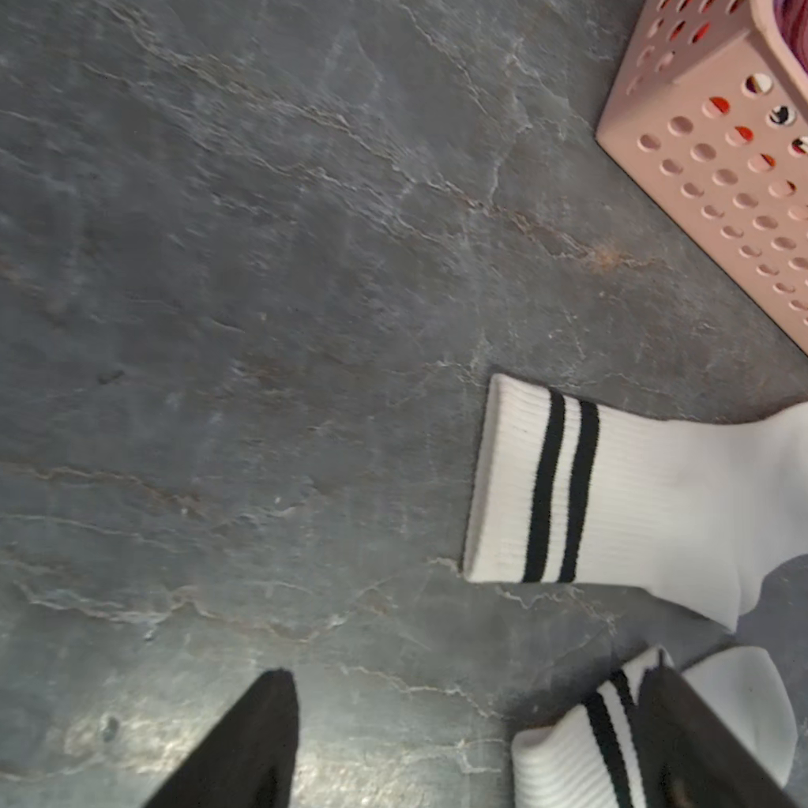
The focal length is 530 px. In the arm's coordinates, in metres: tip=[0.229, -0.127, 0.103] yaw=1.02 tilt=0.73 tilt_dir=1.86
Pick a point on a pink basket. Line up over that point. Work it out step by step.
Pink basket: at (721, 127)
Going straight down, the gripper lands at: (312, 579)
Gap right in the image ≈ 0.132 m
Gap up in the image ≈ 0.149 m
Image right, in the arm's axes = (cos(yaw), sin(yaw)) = (cos(1.02), sin(1.02)) = (0.523, 0.852)
Image up, in the arm's axes = (-sin(yaw), cos(yaw)) = (-0.852, 0.523)
Move = gap right × image right + gap up × image up = 0.132 × (0.523, 0.852) + 0.149 × (-0.852, 0.523) = (-0.058, 0.190) m
New position = tip + move = (0.229, -0.127) + (-0.058, 0.190) = (0.171, 0.063) m
Length of the move = √((-0.058)² + 0.190²) = 0.199 m
Lined up already (within 0.02 m)? 0.199 ≥ 0.02, so no
